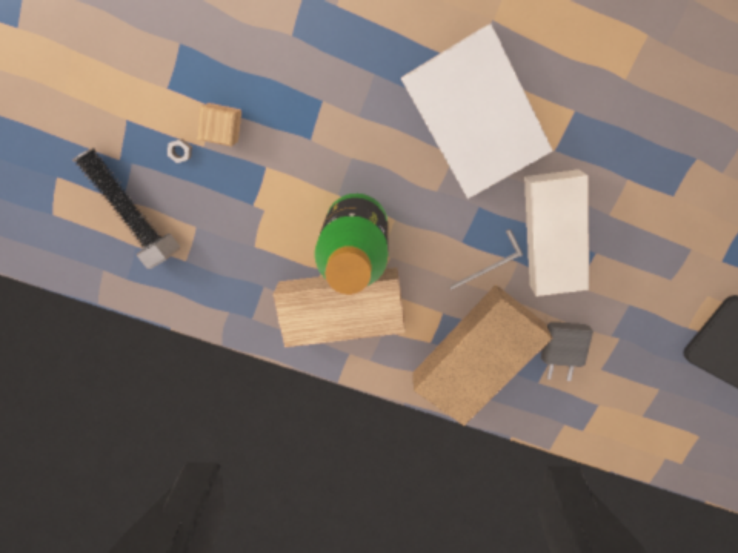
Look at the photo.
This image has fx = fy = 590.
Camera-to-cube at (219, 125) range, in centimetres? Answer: The estimated depth of the cube at (219, 125) from the camera is 45.1 cm.
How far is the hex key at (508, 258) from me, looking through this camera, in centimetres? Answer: The hex key at (508, 258) sits 50.6 cm from the camera.
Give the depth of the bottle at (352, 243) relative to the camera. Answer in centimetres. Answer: The depth of the bottle at (352, 243) is 40.4 cm.
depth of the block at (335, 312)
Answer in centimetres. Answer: The block at (335, 312) is at a depth of 50.3 cm.
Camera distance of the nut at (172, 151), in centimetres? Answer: The range from the camera to the nut at (172, 151) is 48.0 cm.
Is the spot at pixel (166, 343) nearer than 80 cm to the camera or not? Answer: No
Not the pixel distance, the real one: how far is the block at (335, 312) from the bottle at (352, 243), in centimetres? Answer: Straight-line distance, the block at (335, 312) to the bottle at (352, 243): 11.3 cm.
